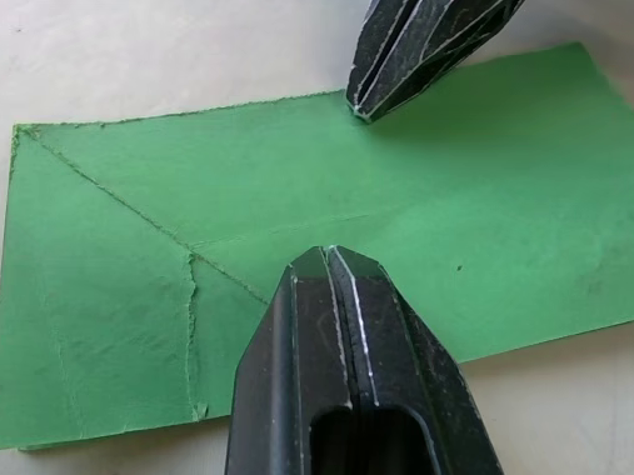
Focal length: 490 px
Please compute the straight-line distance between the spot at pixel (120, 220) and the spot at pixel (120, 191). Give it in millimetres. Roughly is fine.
7 millimeters
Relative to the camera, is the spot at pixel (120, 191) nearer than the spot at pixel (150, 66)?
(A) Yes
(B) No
(A) Yes
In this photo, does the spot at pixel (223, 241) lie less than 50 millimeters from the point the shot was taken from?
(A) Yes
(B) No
(B) No
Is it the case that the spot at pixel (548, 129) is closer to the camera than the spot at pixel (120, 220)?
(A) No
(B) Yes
(A) No
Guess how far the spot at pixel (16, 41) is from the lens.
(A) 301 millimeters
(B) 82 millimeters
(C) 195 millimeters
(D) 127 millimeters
(D) 127 millimeters
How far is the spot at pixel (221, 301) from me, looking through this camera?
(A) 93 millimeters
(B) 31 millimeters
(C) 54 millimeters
(A) 93 millimeters
